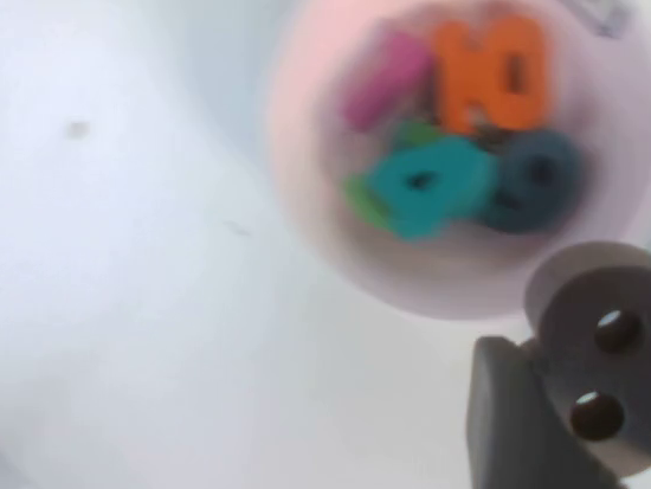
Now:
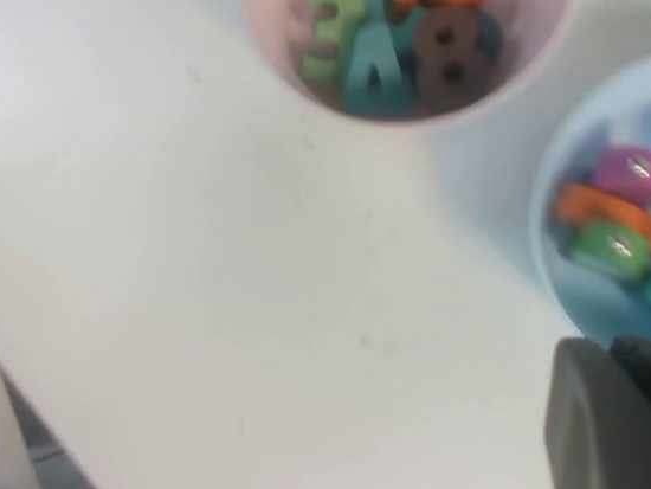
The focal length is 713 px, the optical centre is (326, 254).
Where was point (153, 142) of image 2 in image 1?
[207, 310]
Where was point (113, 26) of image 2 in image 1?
[141, 189]
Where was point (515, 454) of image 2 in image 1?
out of view
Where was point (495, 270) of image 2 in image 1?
hidden
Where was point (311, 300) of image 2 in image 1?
[404, 465]
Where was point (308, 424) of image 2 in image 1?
out of view
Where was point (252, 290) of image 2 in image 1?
[339, 459]
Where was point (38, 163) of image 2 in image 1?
[93, 346]
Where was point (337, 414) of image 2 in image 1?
out of view
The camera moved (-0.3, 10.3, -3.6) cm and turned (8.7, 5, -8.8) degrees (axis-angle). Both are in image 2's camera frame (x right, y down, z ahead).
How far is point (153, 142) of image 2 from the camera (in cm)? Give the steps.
Match in image 1: (207, 310)
Lens distortion: small
Without the rotation = (207, 310) rotated by (-8.7, -5, 8.8) degrees = (123, 398)
Shift in y = 398 - 142 = 256 px
Pixels from centre = 398 - 254 = 144 px
Depth = (focal length * move down - pixels from centre * move ahead) / shift = (713 * 10.3 - 144 * (-3.6)) / 256 = (7343.9 - (-518.4)) / 256 = 7862.3 / 256 = 30.7 cm
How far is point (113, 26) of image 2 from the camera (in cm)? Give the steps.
Match in image 1: (141, 189)
Lens distortion: small
Without the rotation = (141, 189) rotated by (-8.7, -5, 8.8) degrees = (78, 264)
Shift in y = 264 - 26 = 238 px
Pixels from centre = 264 - 254 = 10 px
Depth = (focal length * move down - pixels from centre * move ahead) / shift = (713 * 10.3 - 10 * (-3.6)) / 238 = (7343.9 - (-36)) / 238 = 7379.9 / 238 = 31.0 cm
